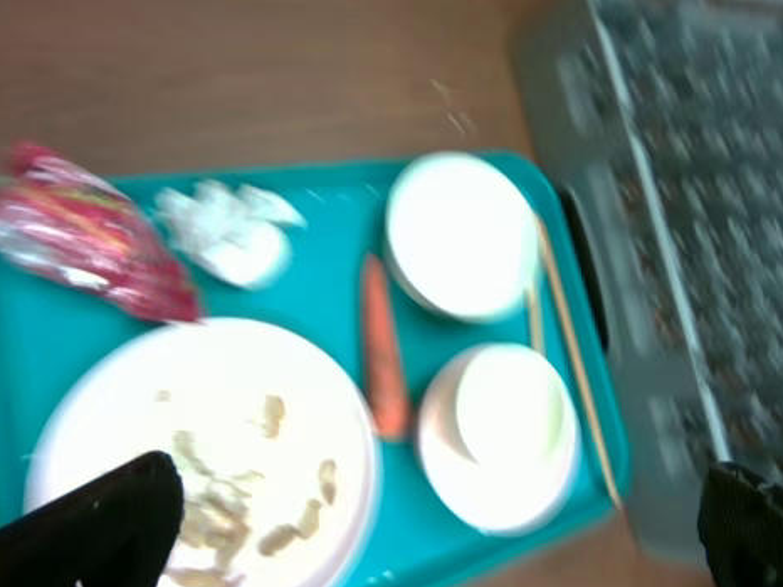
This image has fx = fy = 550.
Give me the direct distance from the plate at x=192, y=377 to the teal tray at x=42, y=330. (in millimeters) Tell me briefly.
Straight line: 86 mm.
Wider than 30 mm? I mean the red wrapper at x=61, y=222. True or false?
True
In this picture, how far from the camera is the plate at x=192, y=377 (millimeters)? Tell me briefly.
Looks like 329 mm.
